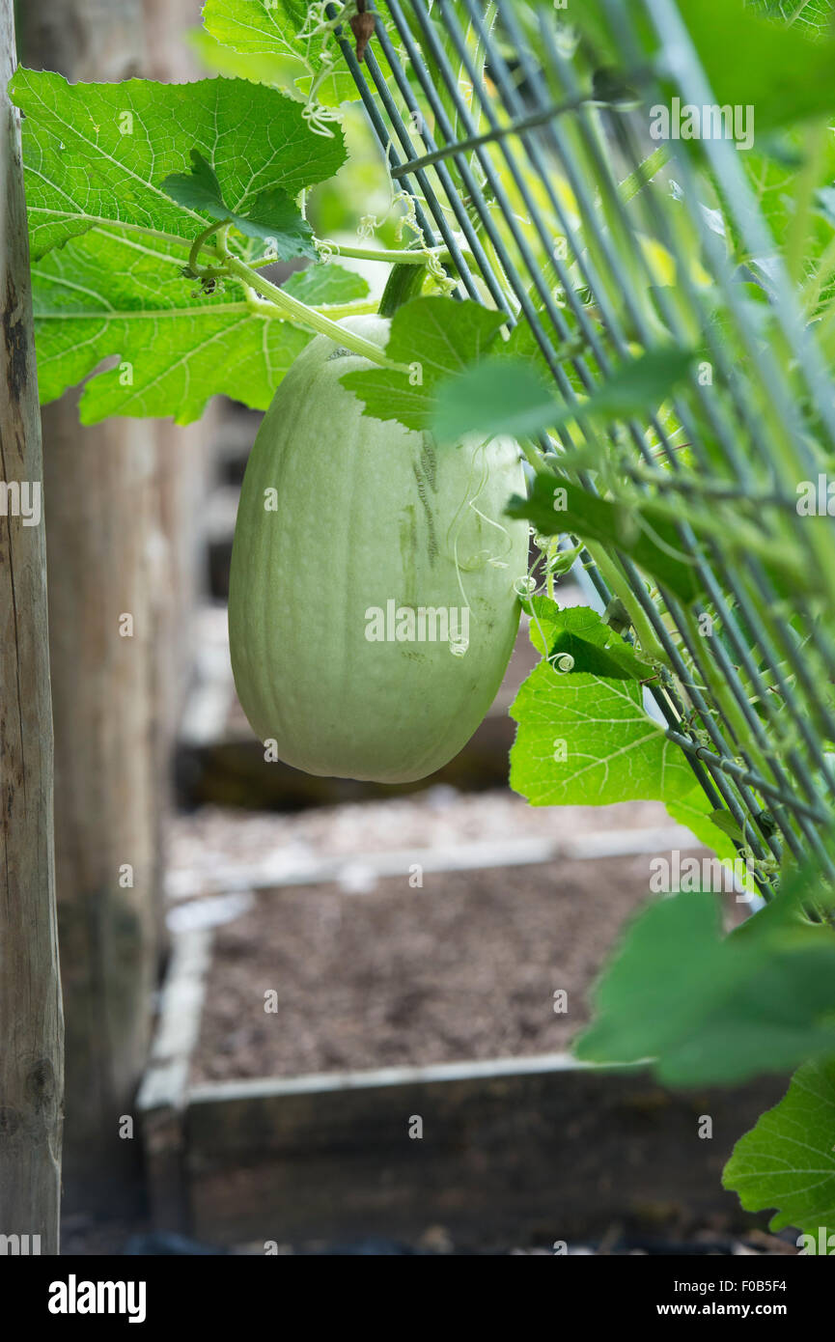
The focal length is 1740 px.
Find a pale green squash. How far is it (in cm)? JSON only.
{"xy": [359, 563], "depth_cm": 104.8}
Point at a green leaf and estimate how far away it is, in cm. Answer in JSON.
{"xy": [147, 148], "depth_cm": 105.2}
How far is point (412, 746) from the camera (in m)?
1.079
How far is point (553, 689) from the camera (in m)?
1.096
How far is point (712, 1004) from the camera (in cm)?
81.5
